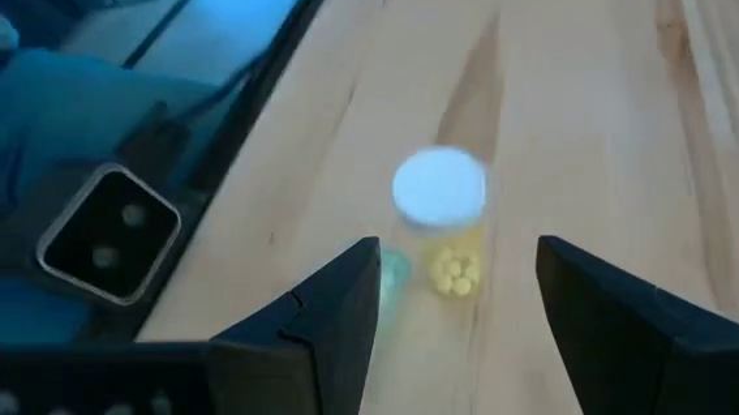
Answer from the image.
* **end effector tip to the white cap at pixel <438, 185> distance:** 2.1 cm.
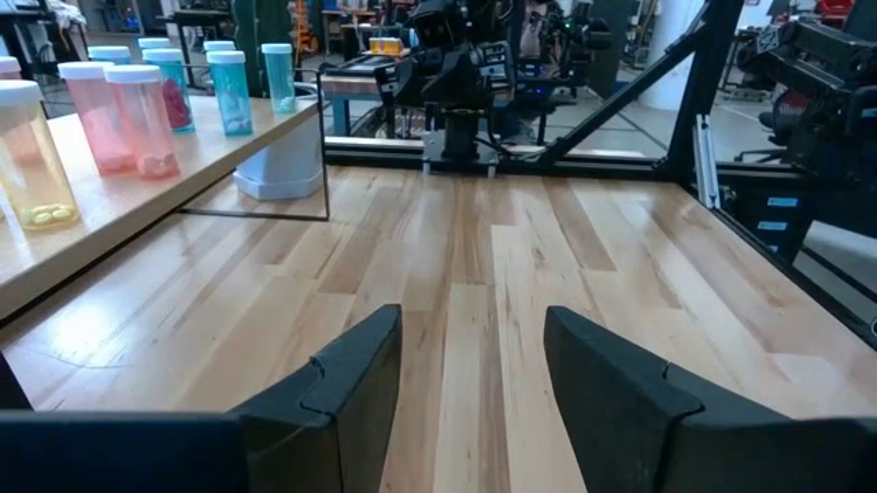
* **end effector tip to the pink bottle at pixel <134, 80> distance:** 24.3 cm.
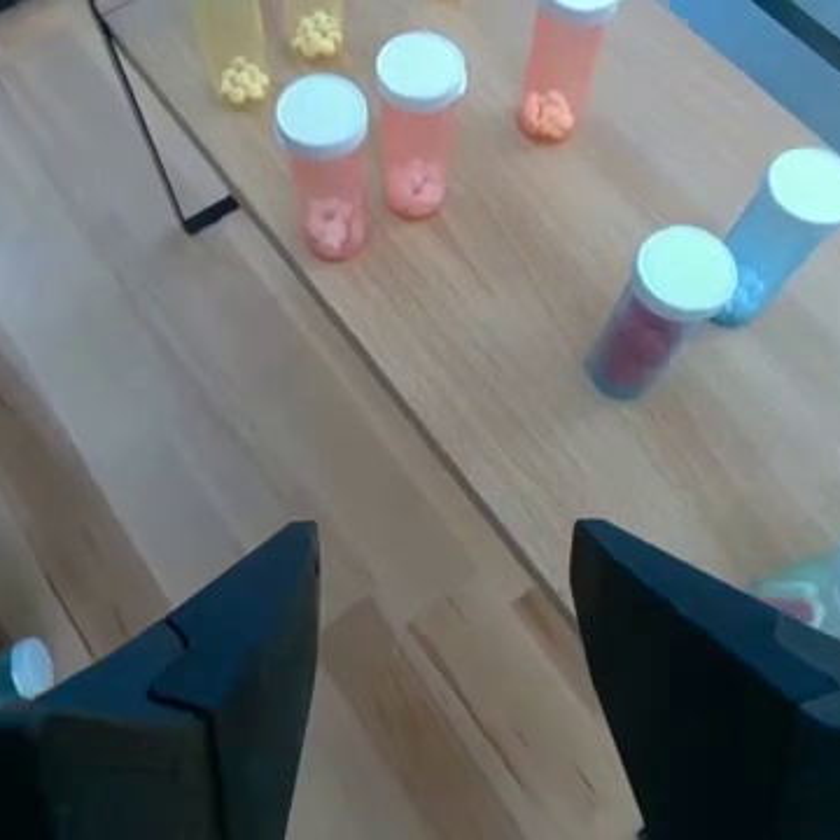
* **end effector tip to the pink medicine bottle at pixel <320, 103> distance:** 15.7 cm.
